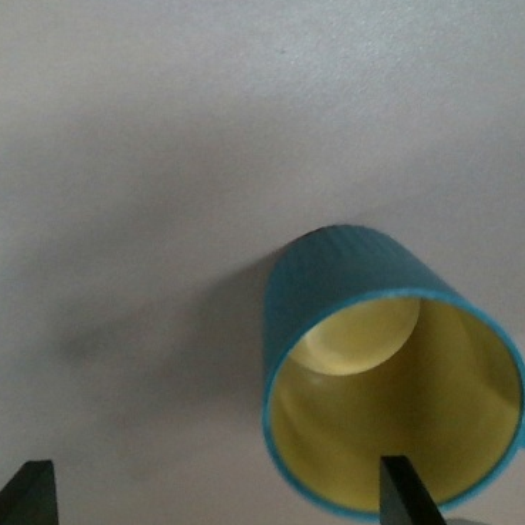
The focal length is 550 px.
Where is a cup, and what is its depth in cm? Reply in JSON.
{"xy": [384, 363], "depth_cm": 26.5}
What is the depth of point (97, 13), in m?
0.221
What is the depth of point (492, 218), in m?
0.250
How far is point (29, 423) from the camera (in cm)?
27.5
